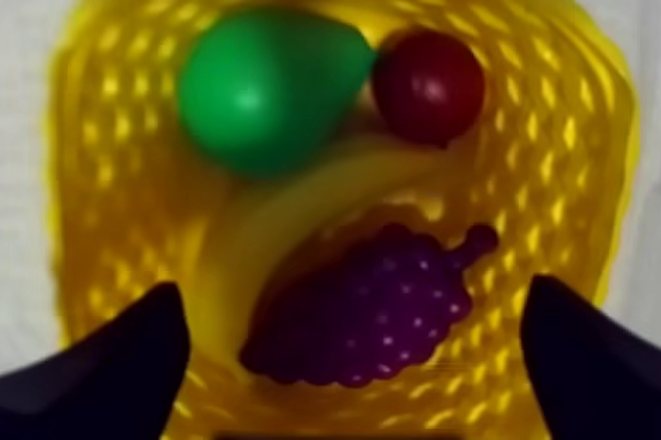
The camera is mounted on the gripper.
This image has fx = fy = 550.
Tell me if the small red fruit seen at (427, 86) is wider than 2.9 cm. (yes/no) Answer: yes
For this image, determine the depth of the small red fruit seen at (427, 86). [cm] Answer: The estimated depth of the small red fruit seen at (427, 86) from the camera is 21.2 cm.
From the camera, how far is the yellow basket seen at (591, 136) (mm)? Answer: The z-distance from the camera to the yellow basket seen at (591, 136) is 188 mm.
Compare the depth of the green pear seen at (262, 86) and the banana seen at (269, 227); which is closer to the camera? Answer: Between the green pear seen at (262, 86) and the banana seen at (269, 227), the lens is nearest to the green pear.
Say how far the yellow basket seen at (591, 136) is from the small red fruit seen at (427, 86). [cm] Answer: Taking depth into account, the yellow basket seen at (591, 136) and the small red fruit seen at (427, 86) are 6.6 cm apart.
